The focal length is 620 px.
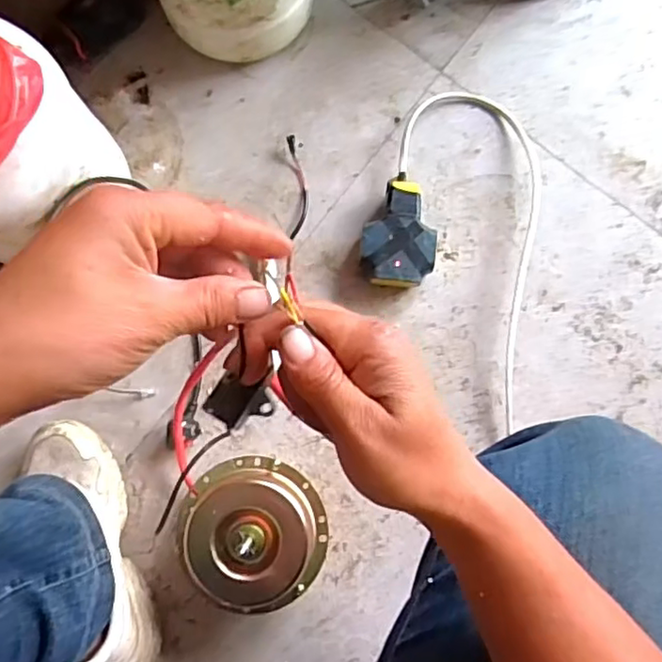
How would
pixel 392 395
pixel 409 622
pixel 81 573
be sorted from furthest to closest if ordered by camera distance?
pixel 81 573 > pixel 409 622 > pixel 392 395

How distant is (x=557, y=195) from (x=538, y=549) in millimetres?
537

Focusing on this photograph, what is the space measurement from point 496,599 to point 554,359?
45.3 centimetres

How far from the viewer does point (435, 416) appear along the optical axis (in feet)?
0.876

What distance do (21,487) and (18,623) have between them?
0.497ft

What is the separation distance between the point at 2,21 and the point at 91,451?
0.386 m

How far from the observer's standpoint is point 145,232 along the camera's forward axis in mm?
225

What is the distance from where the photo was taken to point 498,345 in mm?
683

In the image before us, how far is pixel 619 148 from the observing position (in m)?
0.733

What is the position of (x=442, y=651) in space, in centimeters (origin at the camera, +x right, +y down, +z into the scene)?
(6.3, 18.1, 35.3)

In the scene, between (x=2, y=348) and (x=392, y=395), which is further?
(x=392, y=395)

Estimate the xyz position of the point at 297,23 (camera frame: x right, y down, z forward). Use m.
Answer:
(-0.037, -0.340, 0.691)

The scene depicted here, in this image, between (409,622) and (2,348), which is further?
(409,622)

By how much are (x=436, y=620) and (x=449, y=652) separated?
0.058 ft

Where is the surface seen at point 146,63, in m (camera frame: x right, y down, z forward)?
(-0.217, -0.314, 0.731)

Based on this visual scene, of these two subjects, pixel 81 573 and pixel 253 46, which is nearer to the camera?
pixel 81 573

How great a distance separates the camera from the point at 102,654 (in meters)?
0.538

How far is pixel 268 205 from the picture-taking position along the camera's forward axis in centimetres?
69.9

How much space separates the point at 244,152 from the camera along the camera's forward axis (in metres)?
0.712

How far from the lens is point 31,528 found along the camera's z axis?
482mm

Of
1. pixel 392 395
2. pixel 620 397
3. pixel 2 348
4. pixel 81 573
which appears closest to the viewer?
pixel 2 348

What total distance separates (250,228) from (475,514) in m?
0.155

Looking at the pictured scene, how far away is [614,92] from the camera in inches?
29.33
